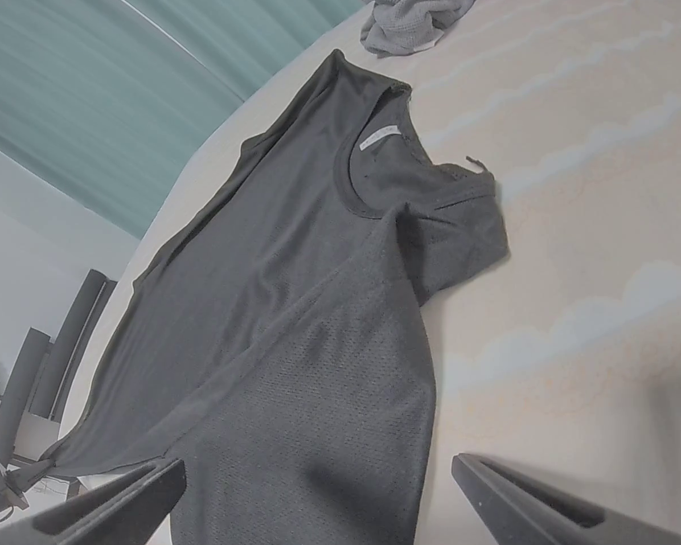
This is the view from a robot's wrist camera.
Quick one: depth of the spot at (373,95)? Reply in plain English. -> Roughly 26.6cm.
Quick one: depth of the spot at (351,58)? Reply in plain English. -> Roughly 45.4cm.
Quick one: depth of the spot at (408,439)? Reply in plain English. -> Roughly 9.8cm.
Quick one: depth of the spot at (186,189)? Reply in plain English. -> Roughly 84.2cm.
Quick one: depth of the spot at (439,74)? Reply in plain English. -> Roughly 24.1cm.
